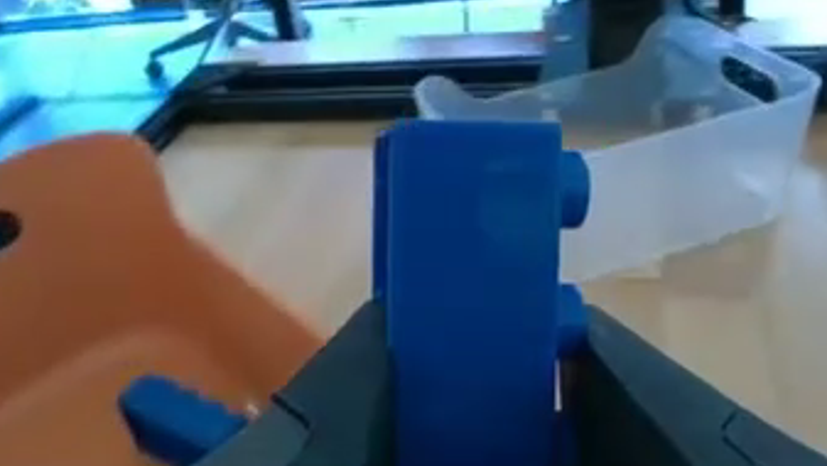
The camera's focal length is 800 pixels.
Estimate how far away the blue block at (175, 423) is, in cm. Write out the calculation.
Physical span ≈ 3.3 cm
Endpoints: (159, 457), (192, 391)
Span in pixels = √((192 - 159)² + (457 - 391)²) = 74 px
Distance = focal length · physical span / span in pixels = 800 · 3.3 / 74 = 35.7 cm
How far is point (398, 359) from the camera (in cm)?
8.8
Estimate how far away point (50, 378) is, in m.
0.414
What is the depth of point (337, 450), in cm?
6.6
